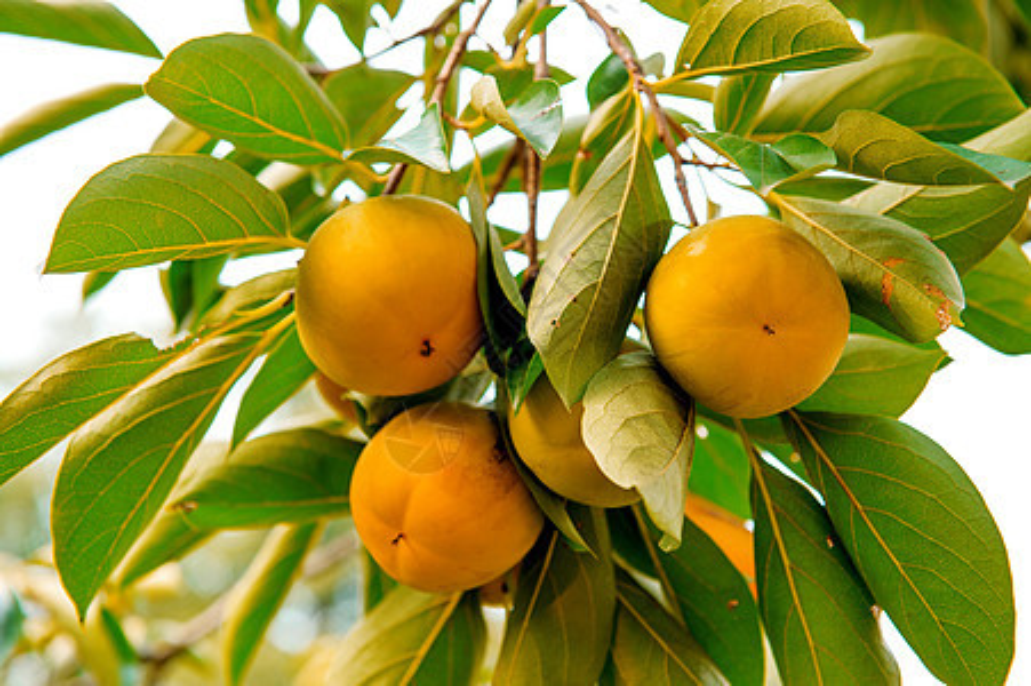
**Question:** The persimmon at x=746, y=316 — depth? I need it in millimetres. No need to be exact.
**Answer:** 510

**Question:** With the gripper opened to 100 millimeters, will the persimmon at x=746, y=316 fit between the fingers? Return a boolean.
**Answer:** true

